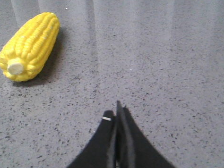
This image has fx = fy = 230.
[request] How far should the jaws open to grab the corn at (28, 47)? No need to be exact.
[reply] The true width of the corn at (28, 47) is 5 cm.
[request] Estimate how far from the lens the corn at (28, 47) is. No need to be exact.
[reply] The corn at (28, 47) has a depth from the camera of 26 cm.
